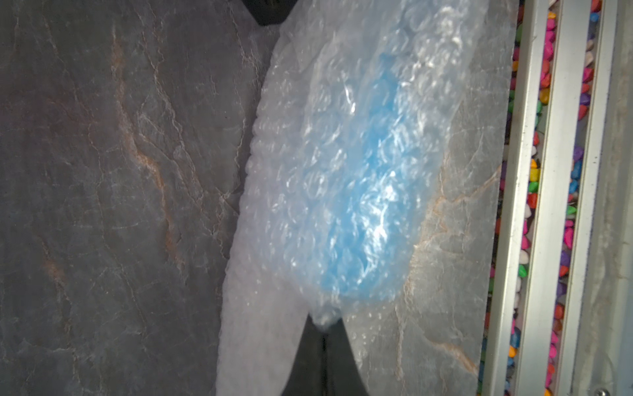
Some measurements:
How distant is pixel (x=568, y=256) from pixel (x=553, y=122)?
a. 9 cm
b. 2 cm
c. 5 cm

a. 9 cm

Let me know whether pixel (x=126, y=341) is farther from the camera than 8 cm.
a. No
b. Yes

b. Yes

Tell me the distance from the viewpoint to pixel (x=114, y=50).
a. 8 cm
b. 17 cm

b. 17 cm

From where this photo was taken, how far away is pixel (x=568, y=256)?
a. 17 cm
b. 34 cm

a. 17 cm

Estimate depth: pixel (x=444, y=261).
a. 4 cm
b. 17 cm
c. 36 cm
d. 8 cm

b. 17 cm

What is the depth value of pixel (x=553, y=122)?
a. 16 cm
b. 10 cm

a. 16 cm

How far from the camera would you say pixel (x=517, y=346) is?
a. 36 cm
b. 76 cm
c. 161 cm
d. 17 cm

d. 17 cm

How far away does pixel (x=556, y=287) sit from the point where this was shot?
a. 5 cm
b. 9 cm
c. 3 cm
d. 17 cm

d. 17 cm

